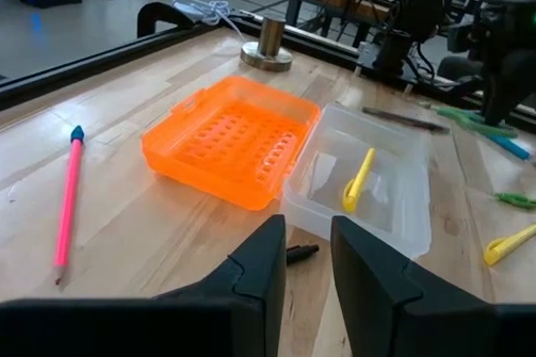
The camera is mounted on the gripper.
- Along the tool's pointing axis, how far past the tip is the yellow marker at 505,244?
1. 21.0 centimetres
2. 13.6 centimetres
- 1. 21.0 centimetres
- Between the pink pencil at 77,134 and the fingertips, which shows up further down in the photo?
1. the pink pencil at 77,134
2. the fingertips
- 2. the fingertips
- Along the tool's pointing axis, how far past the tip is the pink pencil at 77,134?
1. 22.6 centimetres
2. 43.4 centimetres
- 1. 22.6 centimetres
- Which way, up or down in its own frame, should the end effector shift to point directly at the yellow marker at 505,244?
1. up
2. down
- 2. down
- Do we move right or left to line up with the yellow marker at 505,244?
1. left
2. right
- 2. right
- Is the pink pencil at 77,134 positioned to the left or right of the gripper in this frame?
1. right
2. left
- 2. left
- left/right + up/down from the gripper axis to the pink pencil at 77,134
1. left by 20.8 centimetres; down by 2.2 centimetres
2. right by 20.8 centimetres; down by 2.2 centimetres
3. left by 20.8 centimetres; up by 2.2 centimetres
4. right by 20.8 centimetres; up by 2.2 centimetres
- 1. left by 20.8 centimetres; down by 2.2 centimetres
